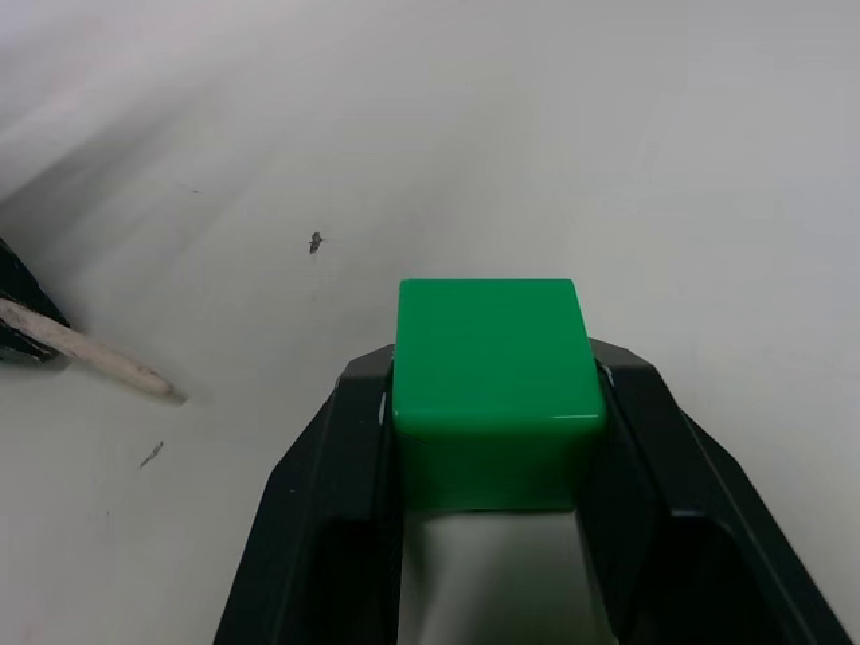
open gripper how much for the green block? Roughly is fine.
About 3cm, judging by the image.
